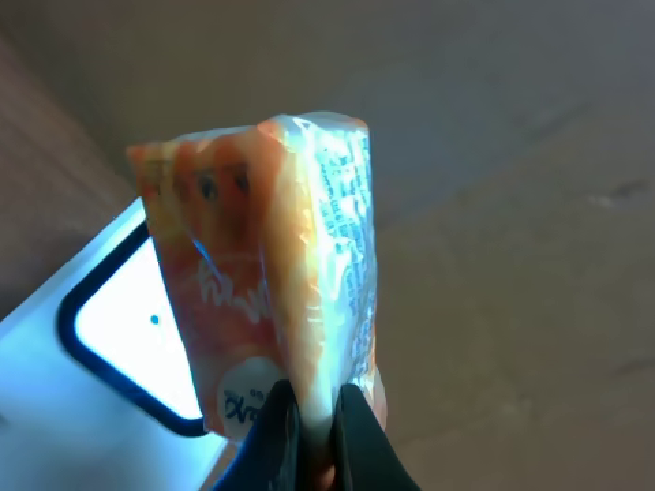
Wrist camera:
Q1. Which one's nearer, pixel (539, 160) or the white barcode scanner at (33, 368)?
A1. The white barcode scanner at (33, 368).

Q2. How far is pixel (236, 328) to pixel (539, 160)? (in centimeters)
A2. Approximately 18 cm.

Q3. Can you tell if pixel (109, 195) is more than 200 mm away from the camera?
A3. Yes.

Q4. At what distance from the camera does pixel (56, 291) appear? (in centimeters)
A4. Approximately 14 cm.

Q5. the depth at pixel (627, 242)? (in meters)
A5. Approximately 0.22 m.

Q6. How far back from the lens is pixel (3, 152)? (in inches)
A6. Approximately 9 in.

